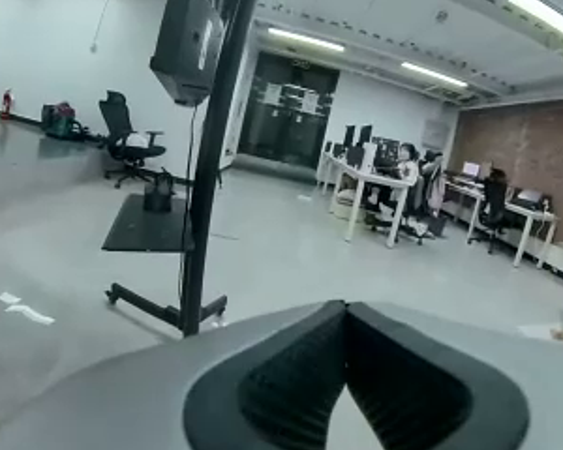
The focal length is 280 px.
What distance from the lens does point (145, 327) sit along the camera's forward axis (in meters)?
1.30

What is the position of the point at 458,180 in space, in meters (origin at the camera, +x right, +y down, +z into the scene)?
(3.430, -0.772, 4.766)

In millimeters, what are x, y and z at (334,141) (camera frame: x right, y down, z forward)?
(985, -1575, 5116)

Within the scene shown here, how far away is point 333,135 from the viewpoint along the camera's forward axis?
199.84 inches

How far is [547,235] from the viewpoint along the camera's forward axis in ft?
9.49

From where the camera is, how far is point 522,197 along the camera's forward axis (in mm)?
3098

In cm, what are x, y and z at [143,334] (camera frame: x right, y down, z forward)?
(-62.1, 49.8, 125.6)

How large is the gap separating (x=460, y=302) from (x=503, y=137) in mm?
3868

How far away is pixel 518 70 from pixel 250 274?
15.758ft

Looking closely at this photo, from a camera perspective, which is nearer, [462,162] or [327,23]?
[327,23]

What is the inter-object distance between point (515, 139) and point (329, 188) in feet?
11.87

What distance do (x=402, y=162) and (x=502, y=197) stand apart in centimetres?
176.2

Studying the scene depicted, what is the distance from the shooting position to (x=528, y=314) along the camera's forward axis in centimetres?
184.8

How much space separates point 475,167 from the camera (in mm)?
4452

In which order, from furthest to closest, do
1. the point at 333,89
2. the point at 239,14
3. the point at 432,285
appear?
1. the point at 333,89
2. the point at 432,285
3. the point at 239,14

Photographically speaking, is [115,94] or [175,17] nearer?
[175,17]

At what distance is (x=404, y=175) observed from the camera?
284.1 cm

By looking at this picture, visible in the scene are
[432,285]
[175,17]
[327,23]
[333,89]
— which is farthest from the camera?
[333,89]

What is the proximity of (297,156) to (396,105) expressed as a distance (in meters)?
2.21

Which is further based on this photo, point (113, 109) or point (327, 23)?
point (327, 23)

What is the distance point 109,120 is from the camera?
3.03 meters

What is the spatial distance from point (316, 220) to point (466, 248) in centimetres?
220.1

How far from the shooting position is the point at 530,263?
10.266 ft
